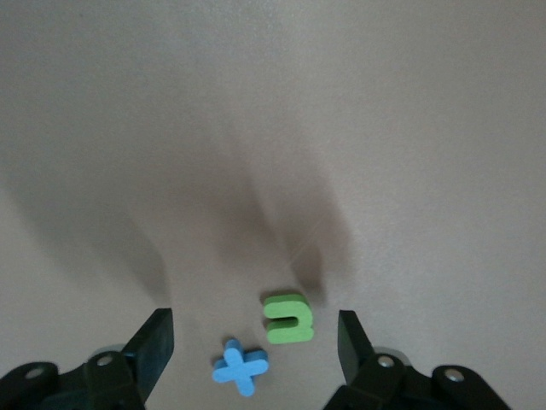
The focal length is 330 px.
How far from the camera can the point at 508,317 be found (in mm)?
175

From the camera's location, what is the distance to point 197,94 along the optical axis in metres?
0.153

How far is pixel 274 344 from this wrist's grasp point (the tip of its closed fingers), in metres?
0.019

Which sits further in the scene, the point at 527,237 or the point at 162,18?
the point at 527,237

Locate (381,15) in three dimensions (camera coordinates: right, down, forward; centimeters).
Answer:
(4.8, -8.7, 14.7)

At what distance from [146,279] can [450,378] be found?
13.9cm

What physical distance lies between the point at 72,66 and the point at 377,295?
0.185 meters

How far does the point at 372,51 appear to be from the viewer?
15.0cm

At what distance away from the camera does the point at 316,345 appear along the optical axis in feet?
0.581

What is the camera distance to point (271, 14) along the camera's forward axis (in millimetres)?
147

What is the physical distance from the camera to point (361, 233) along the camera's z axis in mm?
166

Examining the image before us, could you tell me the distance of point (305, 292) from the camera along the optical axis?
0.172 metres

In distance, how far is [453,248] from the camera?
0.551 feet

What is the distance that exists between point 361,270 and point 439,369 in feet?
0.226

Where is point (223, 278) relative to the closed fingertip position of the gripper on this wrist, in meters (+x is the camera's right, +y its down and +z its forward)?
(-0.017, -0.027, 0.005)

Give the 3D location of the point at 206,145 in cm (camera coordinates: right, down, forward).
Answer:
(-3.3, -3.0, 15.7)

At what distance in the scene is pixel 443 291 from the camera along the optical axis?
0.172 m

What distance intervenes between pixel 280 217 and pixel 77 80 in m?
0.114

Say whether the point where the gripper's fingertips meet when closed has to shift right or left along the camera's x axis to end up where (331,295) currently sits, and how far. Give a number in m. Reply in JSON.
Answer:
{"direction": "right", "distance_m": 0.039}

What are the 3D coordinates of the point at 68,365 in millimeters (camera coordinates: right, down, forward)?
(-112, 84, 177)

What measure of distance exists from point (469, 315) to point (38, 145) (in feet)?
0.767

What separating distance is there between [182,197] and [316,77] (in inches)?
3.36

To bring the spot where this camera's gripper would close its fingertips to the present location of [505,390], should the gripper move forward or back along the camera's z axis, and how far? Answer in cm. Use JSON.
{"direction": "forward", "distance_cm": 1.9}

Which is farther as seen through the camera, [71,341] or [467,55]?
[71,341]

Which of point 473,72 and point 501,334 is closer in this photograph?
point 473,72
